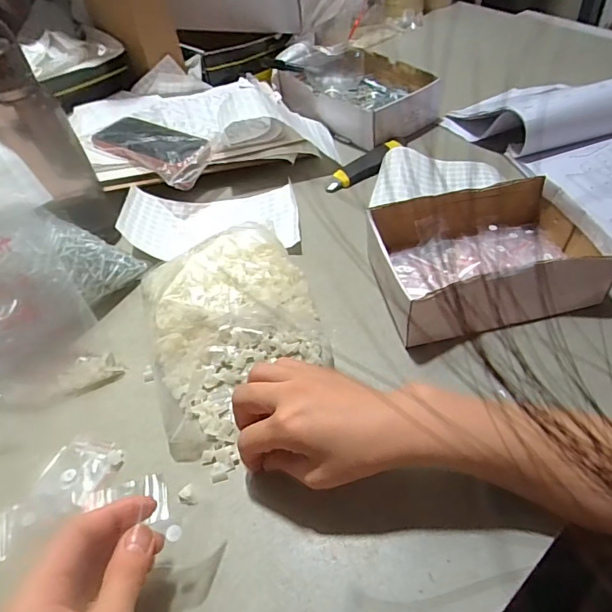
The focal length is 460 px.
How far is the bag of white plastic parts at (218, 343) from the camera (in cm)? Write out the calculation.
Edges: (164, 262), (232, 469)
Actual span ≈ 20.8 cm
Apparent span = √((232 − 164)² + (469 − 262)²) = 218 px
Depth = focal length × actual span ÷ apparent span = 460 × 20.8 ÷ 218 = 43.9 cm
